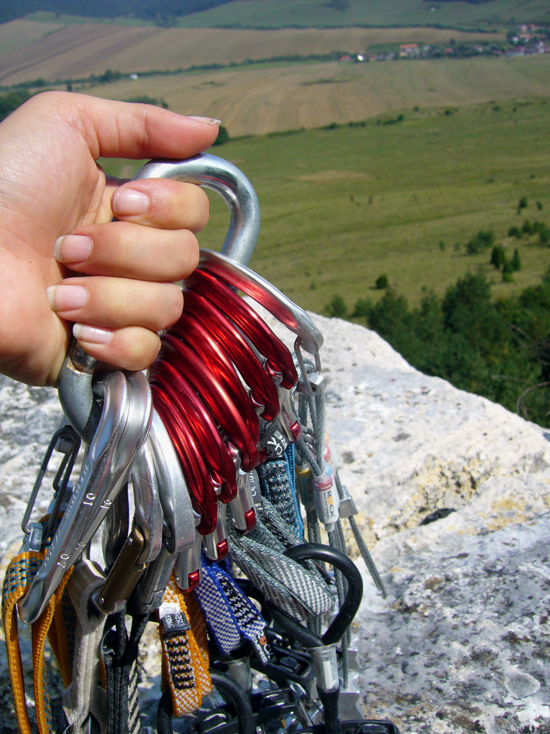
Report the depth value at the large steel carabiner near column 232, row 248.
395 mm
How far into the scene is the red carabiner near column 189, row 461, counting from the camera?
357 mm
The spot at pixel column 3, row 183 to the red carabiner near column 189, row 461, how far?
126 mm
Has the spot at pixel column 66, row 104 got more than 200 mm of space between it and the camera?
yep
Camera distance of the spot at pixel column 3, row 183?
359 mm
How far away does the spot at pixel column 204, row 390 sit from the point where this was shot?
366 mm
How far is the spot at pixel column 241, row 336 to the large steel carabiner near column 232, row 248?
46 mm
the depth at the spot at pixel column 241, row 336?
369 mm
